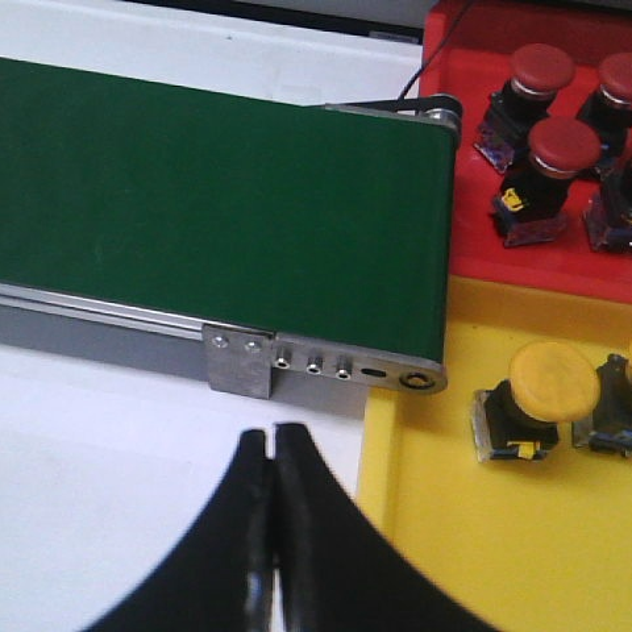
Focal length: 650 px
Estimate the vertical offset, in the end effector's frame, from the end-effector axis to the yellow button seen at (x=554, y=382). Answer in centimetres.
5.9 cm down
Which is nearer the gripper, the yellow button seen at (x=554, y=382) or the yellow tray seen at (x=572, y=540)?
the yellow button
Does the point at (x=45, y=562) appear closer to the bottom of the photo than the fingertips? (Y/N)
Y
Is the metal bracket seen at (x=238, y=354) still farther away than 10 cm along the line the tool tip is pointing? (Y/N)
Y
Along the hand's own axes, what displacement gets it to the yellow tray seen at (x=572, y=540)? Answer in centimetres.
14.3 cm right, then 14.9 cm down, then 15.9 cm forward
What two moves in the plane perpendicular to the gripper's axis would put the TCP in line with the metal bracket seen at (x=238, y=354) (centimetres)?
1.9 cm left, then 6.3 cm down
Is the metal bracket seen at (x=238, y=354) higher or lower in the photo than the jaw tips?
higher
